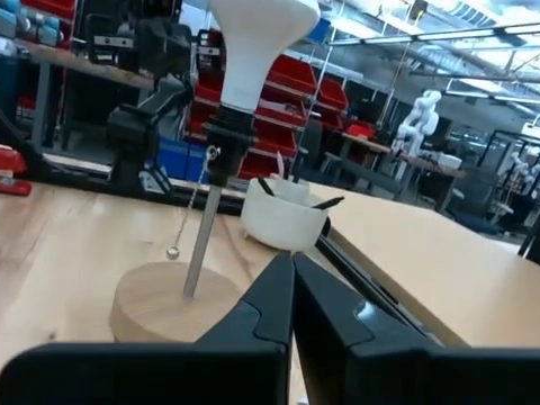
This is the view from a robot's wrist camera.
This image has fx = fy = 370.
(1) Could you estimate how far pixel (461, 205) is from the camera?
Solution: From the lens, pixel (461, 205) is about 13.0 ft away.
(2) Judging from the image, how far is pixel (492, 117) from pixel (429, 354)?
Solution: In the real scene, pixel (492, 117) and pixel (429, 354) are separated by 18.9 ft, point to point.
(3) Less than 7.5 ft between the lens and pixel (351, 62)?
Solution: No.
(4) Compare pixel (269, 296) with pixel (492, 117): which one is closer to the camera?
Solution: Depth-wise, of pixel (269, 296) and pixel (492, 117), the nearer is pixel (269, 296).
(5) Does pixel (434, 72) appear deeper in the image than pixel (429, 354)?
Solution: Yes.
